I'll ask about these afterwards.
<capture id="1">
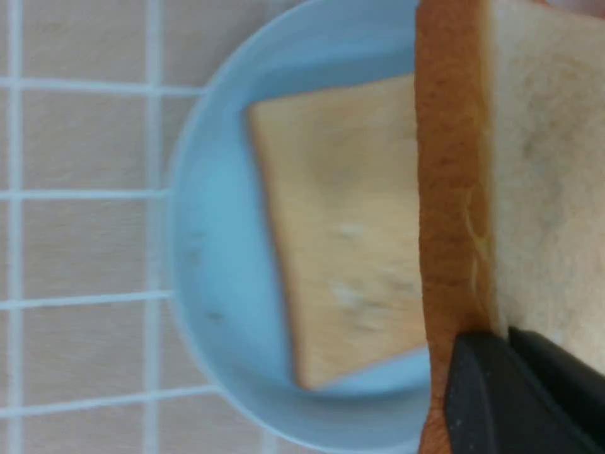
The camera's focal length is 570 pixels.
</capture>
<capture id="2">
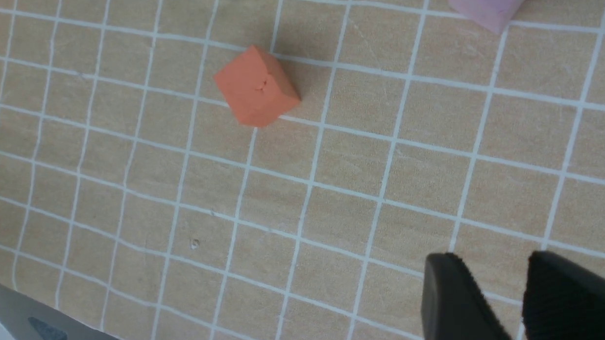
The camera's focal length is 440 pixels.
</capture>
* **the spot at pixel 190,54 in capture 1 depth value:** 231 millimeters
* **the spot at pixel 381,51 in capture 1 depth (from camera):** 256 millimeters
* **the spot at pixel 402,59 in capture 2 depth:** 279 millimeters
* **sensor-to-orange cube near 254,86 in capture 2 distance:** 276 millimeters
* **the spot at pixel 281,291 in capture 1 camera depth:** 245 millimeters
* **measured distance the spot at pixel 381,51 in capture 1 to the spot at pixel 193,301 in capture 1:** 136 millimeters
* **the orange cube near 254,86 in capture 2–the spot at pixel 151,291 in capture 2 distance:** 182 millimeters
